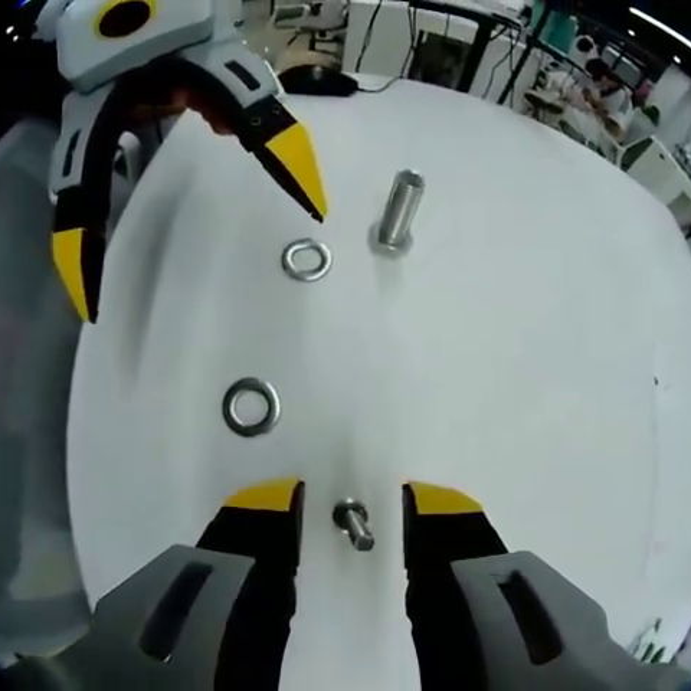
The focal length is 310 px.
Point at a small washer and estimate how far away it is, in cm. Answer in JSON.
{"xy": [303, 274], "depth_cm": 20.6}
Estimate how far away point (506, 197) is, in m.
0.26
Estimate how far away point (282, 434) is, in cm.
17.5
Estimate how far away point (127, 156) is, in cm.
52.8
